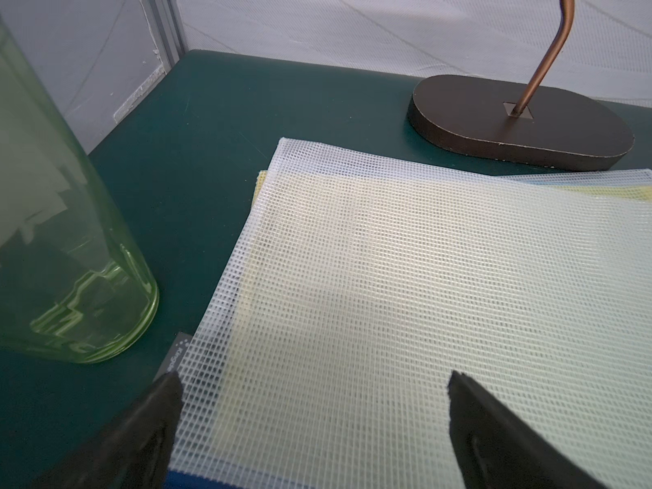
1. How far into the scene is pixel column 88, row 416, counting from the camera? A rough figure will do.
138 mm
2. Measure how far pixel column 88, row 416 and pixel column 359, row 331 are from each other. A rough figure will do.
147 mm
3. i need the depth for pixel column 547, row 189
A rough figure will do.
233 mm
4. If I'm looking through this camera, how far away is pixel column 80, row 56? A rough figure will do.
275 mm
5. Check which of pixel column 148, row 440 and pixel column 143, row 205 is farther from the camera.
pixel column 143, row 205
6. How far is pixel column 506, row 453 from where the picture was taken? A rough figure will do.
70 mm
7. How far back from the lens is pixel column 359, row 331? A rough figure will do.
160 mm
